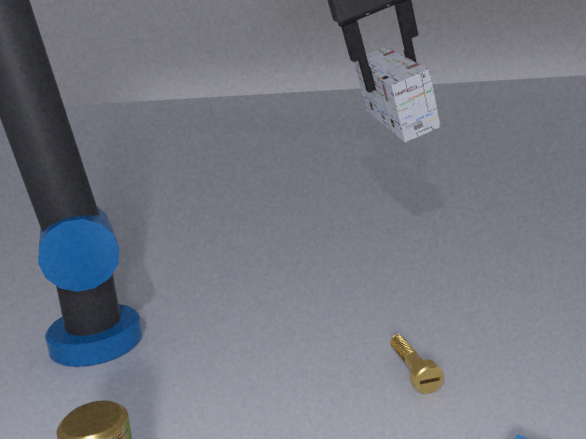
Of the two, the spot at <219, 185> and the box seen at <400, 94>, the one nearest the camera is the box seen at <400, 94>.
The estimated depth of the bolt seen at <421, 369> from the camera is 25.5 inches.
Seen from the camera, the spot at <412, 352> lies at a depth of 27.4 inches.
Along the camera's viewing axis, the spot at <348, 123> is 111.0 inches out.
